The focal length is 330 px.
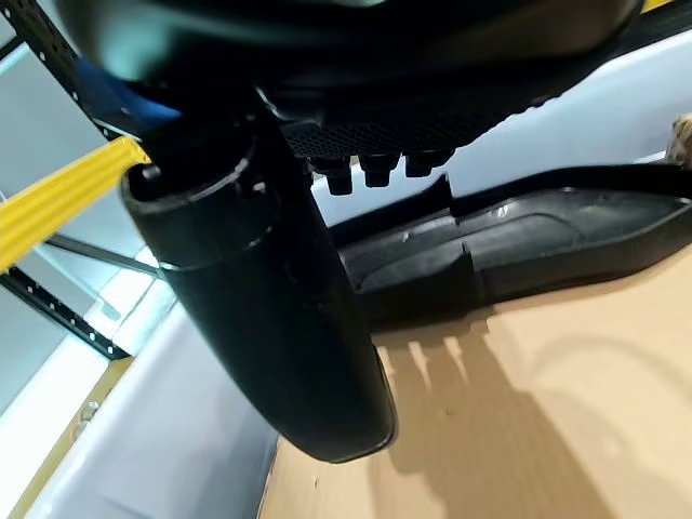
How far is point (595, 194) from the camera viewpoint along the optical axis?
234 millimetres

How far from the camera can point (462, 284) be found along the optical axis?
207 mm

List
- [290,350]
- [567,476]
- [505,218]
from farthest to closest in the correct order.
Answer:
[505,218] > [567,476] > [290,350]

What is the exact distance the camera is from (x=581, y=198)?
23.6cm

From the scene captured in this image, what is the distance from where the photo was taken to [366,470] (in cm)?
17.6

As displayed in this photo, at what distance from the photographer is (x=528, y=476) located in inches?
5.55

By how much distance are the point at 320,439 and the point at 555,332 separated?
17.2 cm

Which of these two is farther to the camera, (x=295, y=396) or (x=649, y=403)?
(x=649, y=403)

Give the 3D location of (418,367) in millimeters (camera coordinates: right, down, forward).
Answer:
(48, 64, 210)

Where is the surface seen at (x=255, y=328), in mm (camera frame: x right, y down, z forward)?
(-15, 10, 55)

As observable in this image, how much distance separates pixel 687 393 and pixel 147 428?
0.254m

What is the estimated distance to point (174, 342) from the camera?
7.82 inches

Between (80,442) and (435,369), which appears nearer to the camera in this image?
(80,442)

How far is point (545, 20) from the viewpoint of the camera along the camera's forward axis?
42mm

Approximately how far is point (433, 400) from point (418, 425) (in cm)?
1.7

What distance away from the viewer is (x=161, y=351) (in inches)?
7.48

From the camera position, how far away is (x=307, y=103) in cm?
5.1

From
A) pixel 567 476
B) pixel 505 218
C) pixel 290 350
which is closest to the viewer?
pixel 290 350

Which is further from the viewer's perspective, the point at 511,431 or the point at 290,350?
the point at 511,431

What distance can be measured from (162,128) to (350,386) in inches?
2.22

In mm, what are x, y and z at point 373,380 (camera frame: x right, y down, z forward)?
(6, 25, 72)

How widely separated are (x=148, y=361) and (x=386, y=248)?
0.638 ft
